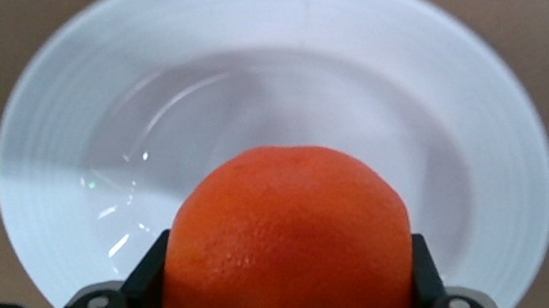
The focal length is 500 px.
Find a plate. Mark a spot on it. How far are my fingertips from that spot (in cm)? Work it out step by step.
Where the fingertips would meet: pixel (292, 270), depth ≈ 16.4 cm
Plate: pixel (205, 61), depth ≈ 19.1 cm
Forward = object depth - fingertip depth = 19.1 - 16.4 = 2.7 cm
Right of the fingertips ≈ -3.5 cm
Down from the fingertips ≈ -7.1 cm
Straight-line distance = √(forward² + right² + down²) = √(2.7² + (-3.5)² + (-7.1)²) = 8.4 cm
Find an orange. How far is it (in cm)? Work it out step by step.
Pixel: (287, 270)
Edge pixels: (165, 265), (411, 265)
Apparent size = 411 - 165 = 246 px
Physical size ≈ 6.4 cm
Distance = focal length · physical size / apparent size = 500 · 6.4 / 246 = 13.0 cm
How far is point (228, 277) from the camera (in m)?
0.12
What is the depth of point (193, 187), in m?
0.22
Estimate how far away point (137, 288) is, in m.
0.12
